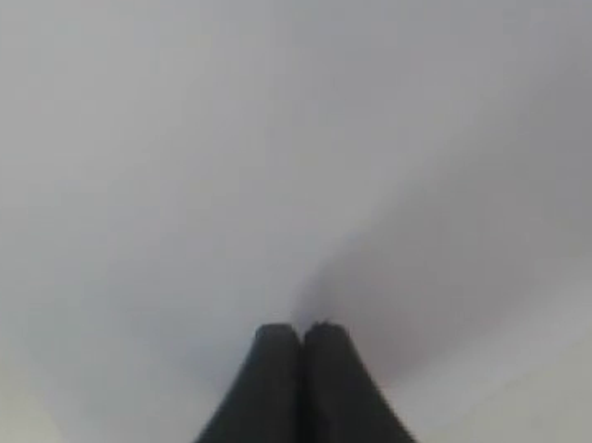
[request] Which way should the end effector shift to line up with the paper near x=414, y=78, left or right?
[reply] right
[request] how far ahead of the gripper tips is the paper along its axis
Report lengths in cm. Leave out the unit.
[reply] 2.4
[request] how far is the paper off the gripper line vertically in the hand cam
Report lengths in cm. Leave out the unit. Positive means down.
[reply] -4.0
